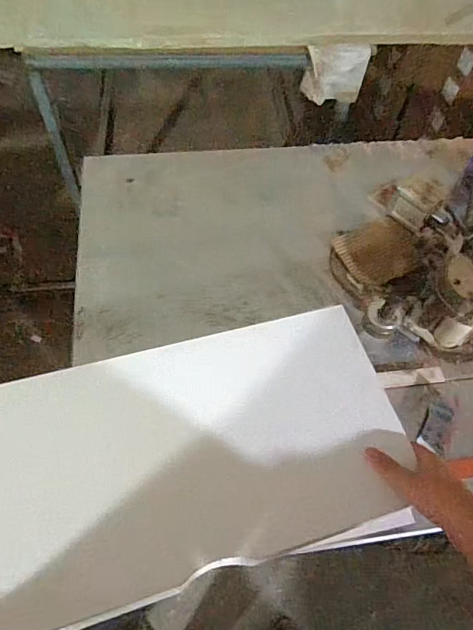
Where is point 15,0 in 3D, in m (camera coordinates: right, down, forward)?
(-0.478, -0.682, 0.957)

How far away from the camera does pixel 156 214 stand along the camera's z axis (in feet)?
3.011

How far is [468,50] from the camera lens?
1743mm

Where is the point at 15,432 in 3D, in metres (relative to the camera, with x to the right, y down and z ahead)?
(-0.285, 0.151, 0.569)

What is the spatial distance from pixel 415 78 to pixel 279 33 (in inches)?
52.87

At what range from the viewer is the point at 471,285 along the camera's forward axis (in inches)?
27.94

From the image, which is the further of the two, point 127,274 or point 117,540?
point 127,274

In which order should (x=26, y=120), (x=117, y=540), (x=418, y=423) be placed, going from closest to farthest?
(x=117, y=540) → (x=418, y=423) → (x=26, y=120)

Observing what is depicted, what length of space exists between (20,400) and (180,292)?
0.332m

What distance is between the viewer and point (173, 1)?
0.960m

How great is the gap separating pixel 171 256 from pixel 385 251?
16.93 inches

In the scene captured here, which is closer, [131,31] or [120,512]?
[120,512]

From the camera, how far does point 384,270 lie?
34.32 inches

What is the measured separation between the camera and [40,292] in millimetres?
1693

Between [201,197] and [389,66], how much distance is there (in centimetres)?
168.3

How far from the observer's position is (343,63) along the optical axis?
4.424 ft

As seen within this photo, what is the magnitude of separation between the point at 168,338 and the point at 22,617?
0.411 m

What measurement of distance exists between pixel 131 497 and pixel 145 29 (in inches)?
38.43

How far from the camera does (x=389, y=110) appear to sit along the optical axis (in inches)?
85.54

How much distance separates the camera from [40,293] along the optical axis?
5.553 ft

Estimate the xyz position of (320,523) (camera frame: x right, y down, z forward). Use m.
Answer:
(0.110, 0.272, 0.576)

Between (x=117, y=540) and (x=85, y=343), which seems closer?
(x=117, y=540)

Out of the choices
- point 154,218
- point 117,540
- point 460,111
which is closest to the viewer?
point 117,540
